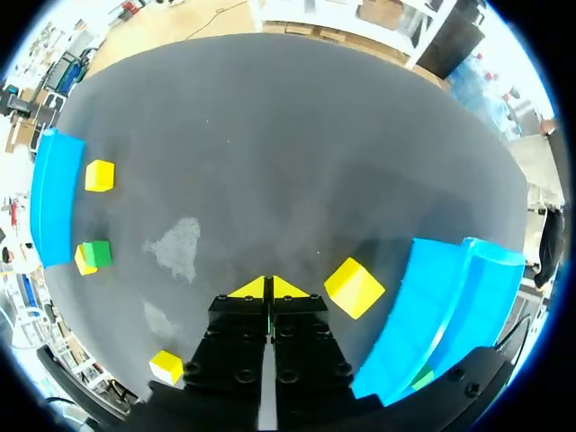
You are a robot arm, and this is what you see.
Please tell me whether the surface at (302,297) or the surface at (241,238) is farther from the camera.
the surface at (241,238)

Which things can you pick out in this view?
I can see several yellow blocks, a green block, bright blue objects on the left and right, a dark grey surface, black gripper fingers and a cluttered room around the edges.

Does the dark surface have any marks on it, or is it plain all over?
It is mostly plain dark grey, with a couple of pale, irregular patches toward the left and a few tiny light specks.

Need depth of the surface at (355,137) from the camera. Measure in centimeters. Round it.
14 centimeters

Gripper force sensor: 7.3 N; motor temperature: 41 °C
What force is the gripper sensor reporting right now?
7.3 N

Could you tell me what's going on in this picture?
A wide-angle view looks down past a black gripper at a dark rounded surface with small colourful blocks and bright blue objects on it, with a messy workspace beyond.

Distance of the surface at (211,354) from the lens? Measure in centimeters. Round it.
6 centimeters

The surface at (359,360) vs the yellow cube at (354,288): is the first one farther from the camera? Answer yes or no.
yes

